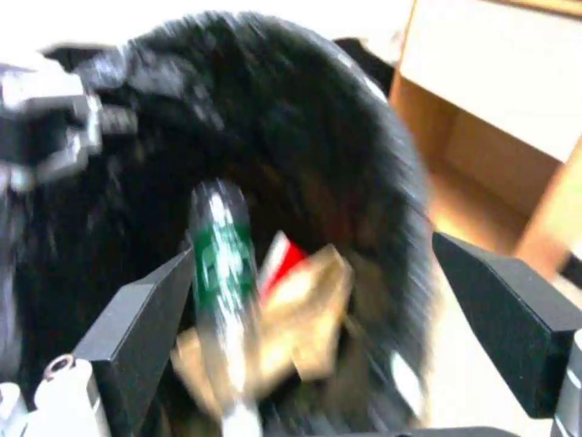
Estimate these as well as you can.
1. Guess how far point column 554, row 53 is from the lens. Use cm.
approximately 47.1 cm
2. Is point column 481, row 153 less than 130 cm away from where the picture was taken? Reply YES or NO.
YES
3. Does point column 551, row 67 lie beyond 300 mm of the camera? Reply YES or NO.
YES
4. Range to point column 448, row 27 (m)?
approximately 0.612 m
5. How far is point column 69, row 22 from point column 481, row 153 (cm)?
approximately 99.9 cm
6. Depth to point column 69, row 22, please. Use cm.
approximately 44.4 cm
